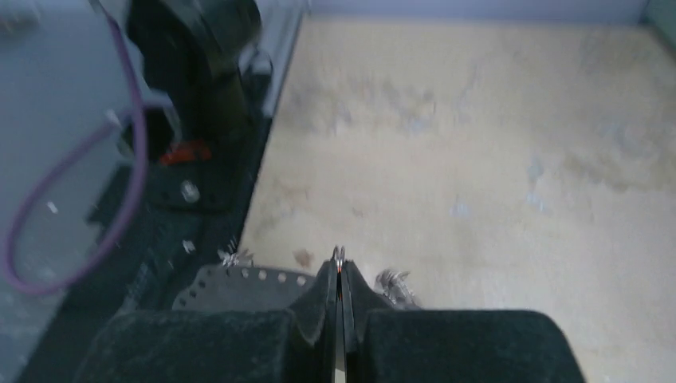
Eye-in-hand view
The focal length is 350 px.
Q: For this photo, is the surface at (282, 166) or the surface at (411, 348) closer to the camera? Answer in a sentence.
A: From the camera's viewpoint, the closer of the surface at (282, 166) and the surface at (411, 348) is the surface at (411, 348).
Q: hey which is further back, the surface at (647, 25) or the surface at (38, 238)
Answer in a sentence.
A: Looking at the surface at (647, 25) and the surface at (38, 238), the one further back is the surface at (647, 25).
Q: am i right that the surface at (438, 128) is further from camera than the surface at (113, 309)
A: yes
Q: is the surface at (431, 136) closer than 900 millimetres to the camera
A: yes
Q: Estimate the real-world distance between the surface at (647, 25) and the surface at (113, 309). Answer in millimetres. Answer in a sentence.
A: The surface at (647, 25) and the surface at (113, 309) sit about 707 millimetres from each other.
